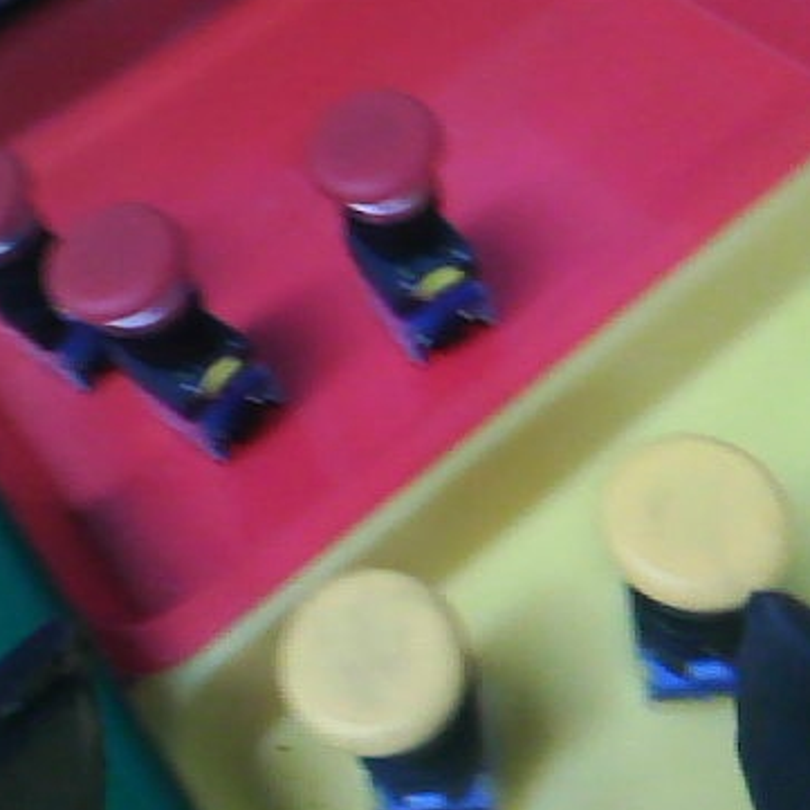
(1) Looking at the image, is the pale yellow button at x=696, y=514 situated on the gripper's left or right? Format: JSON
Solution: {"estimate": "right"}
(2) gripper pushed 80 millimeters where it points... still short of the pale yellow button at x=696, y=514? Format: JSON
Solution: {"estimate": true}
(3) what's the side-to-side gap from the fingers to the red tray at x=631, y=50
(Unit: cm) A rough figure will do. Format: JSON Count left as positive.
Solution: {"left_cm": -8}
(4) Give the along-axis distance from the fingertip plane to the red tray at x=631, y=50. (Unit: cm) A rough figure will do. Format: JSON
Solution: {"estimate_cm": 32}
